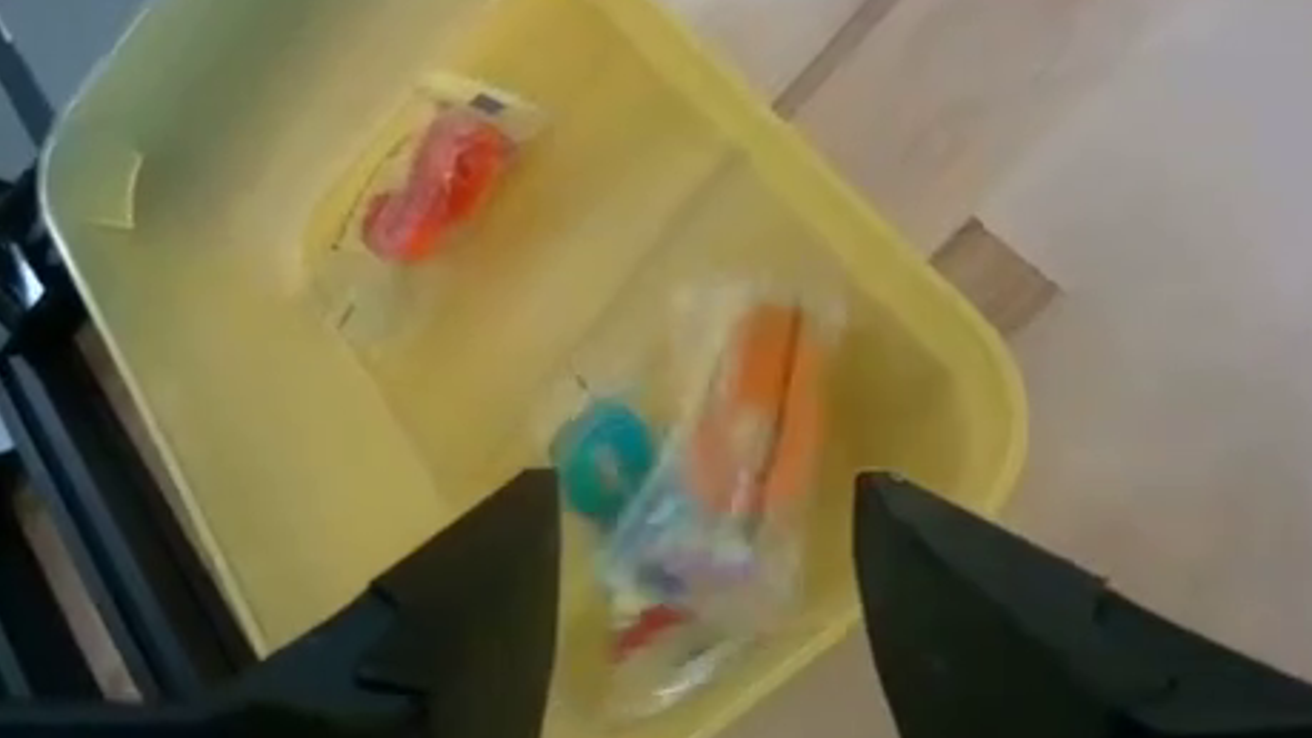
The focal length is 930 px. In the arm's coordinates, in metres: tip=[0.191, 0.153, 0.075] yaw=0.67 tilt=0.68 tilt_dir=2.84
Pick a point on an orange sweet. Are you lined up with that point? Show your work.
Orange sweet: at (747, 410)
Spot straight below the gripper: (851, 519)
Offset right in the picture: about -0.014 m
Offset up in the picture: about 0.020 m
Picture right, in the arm's axes = (cos(yaw), sin(yaw)) = (cos(0.67), sin(0.67)) = (0.784, 0.621)
Picture up, in the arm's axes = (-sin(yaw), cos(yaw)) = (-0.621, 0.784)
Move = offset right * picture right + offset up * picture up = -0.014 * (0.784, 0.621) + 0.020 * (-0.621, 0.784) = (-0.023, 0.007) m
Goal = tip + move = (0.191, 0.153) + (-0.023, 0.007) = (0.168, 0.160) m
Length of the move = sqrt((-0.023)^2 + 0.007^2) = 0.024 m
Lined up (within 0.02 m)? 0.024 >= 0.02, so no
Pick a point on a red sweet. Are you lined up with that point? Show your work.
Red sweet: at (430, 187)
Spot straight below the gripper: (851, 519)
Offset right in the picture: about -0.093 m
Offset up in the picture: about 0.080 m
Picture right, in the arm's axes = (cos(yaw), sin(yaw)) = (cos(0.67), sin(0.67)) = (0.784, 0.621)
Picture up, in the arm's axes = (-sin(yaw), cos(yaw)) = (-0.621, 0.784)
Move = offset right * picture right + offset up * picture up = -0.093 * (0.784, 0.621) + 0.080 * (-0.621, 0.784) = (-0.123, 0.005) m
Goal = tip + move = (0.191, 0.153) + (-0.123, 0.005) = (0.068, 0.158) m
Length of the move = sqrt((-0.123)^2 + 0.005^2) = 0.123 m
Lined up (within 0.02 m)? 0.123 >= 0.02, so no
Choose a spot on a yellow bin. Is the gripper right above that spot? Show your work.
Yellow bin: at (247, 141)
Spot straight below the gripper: (851, 519)
Offset right in the picture: about -0.137 m
Offset up in the picture: about 0.093 m
Picture right, in the arm's axes = (cos(yaw), sin(yaw)) = (cos(0.67), sin(0.67)) = (0.784, 0.621)
Picture up, in the arm's axes = (-sin(yaw), cos(yaw)) = (-0.621, 0.784)
Move = offset right * picture right + offset up * picture up = -0.137 * (0.784, 0.621) + 0.093 * (-0.621, 0.784) = (-0.165, -0.012) m
Goal = tip + move = (0.191, 0.153) + (-0.165, -0.012) = (0.026, 0.141) m
Length of the move = sqrt((-0.165)^2 + (-0.012)^2) = 0.165 m
Lined up (within 0.02 m)? 0.165 >= 0.02, so no
